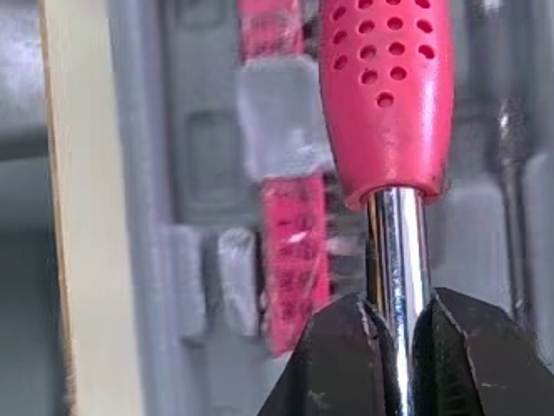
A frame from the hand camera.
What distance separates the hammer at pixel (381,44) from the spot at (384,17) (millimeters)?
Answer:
Around 5 millimetres
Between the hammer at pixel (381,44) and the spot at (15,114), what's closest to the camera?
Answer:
The hammer at pixel (381,44)
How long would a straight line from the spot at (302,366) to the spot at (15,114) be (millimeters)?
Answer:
Around 311 millimetres
